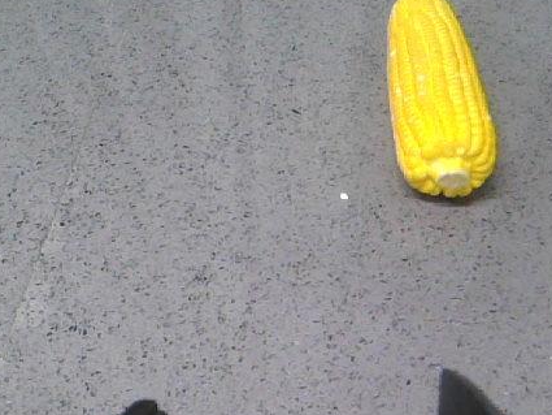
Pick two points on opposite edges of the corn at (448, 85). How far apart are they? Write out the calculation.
Physical size ≈ 5.1 cm
Edge pixels: (389, 94), (482, 81)
Apparent size = sqrt((482 - 389)^2 + (94 - 81)^2) = 94 px
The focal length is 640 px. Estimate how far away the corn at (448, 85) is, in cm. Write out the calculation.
Distance = focal length * physical size / apparent size = 640 * 5.1 / 94 = 34.7 cm
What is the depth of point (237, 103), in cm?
39.9
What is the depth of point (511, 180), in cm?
36.3
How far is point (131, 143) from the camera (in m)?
0.376
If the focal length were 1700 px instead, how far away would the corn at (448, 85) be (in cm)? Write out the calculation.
Distance = focal length * physical size / apparent size = 1700 * 5.1 / 94 = 92.2 cm
